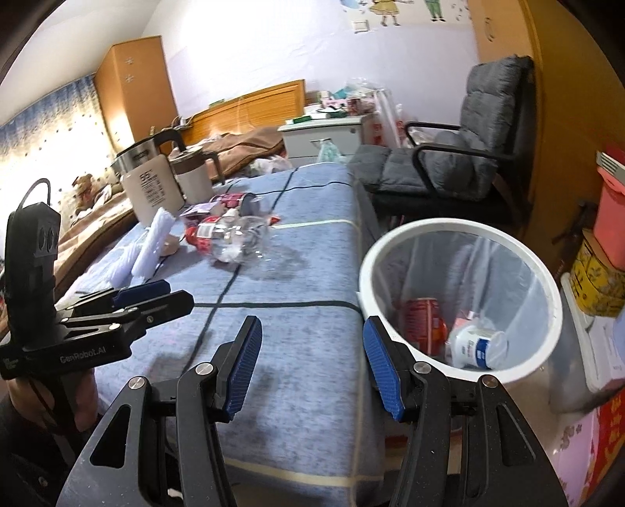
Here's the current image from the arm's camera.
(1) Tell me the distance from the viewpoint to the white cup seen at column 478, row 344. Report lengths in millimeters. Number only. Not visible? Then just say "null".
Solution: 224
(2) Give the pixel coordinates of a white-rimmed bin. Not visible? Then just say "null".
Solution: column 449, row 225
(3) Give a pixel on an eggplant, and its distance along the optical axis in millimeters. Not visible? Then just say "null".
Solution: null
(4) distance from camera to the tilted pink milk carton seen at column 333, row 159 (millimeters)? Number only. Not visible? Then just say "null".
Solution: null
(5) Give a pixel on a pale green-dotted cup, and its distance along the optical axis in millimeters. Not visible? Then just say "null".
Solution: null
